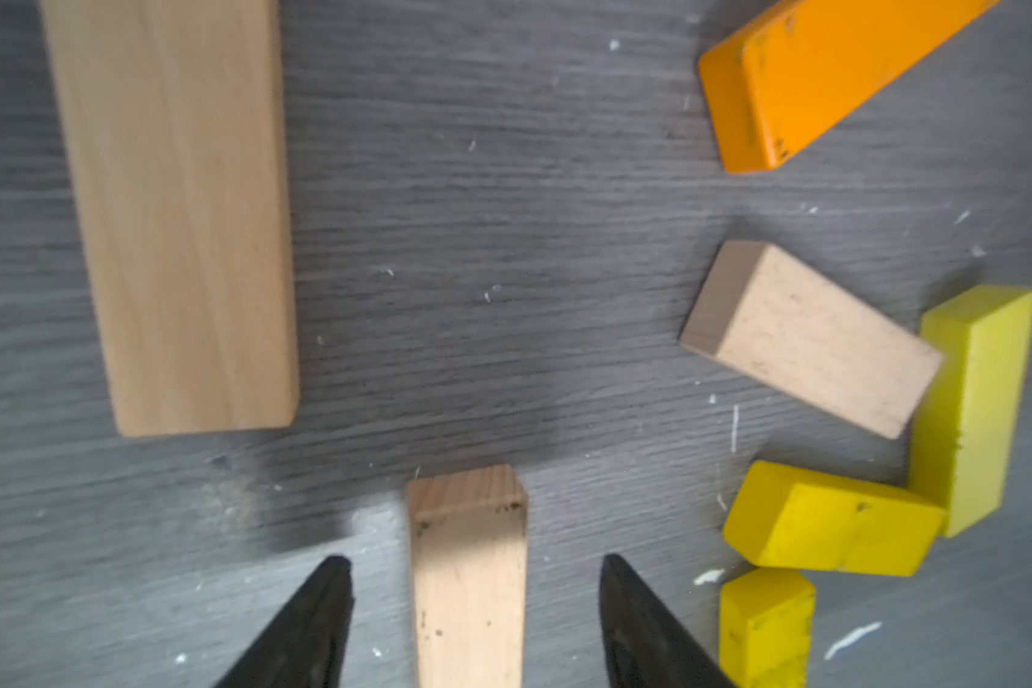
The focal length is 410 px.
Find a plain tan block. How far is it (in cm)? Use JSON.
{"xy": [468, 510], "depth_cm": 9.3}
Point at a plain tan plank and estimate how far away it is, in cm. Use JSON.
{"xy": [167, 79], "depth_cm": 6.0}
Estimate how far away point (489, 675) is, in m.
0.108
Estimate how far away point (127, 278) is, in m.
0.065
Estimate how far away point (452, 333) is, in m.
0.098
